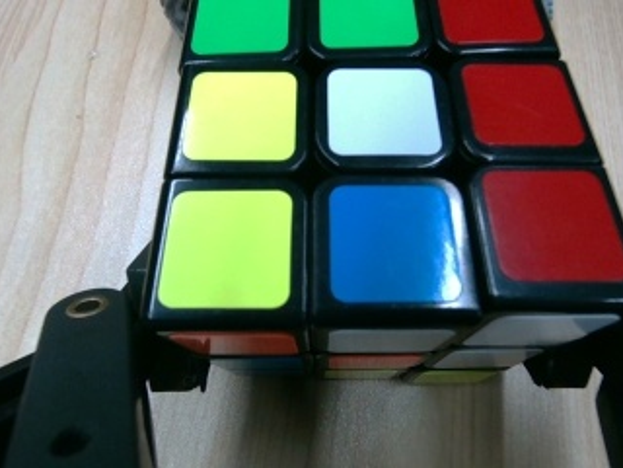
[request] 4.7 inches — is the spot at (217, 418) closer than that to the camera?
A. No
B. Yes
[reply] B.
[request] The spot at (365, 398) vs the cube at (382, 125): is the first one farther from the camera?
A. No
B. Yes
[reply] B.
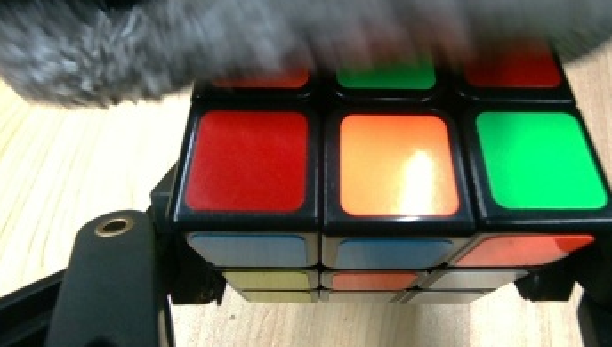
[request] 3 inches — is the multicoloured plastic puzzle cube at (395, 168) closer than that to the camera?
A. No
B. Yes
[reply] B.
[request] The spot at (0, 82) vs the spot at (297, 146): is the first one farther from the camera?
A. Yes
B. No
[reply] A.
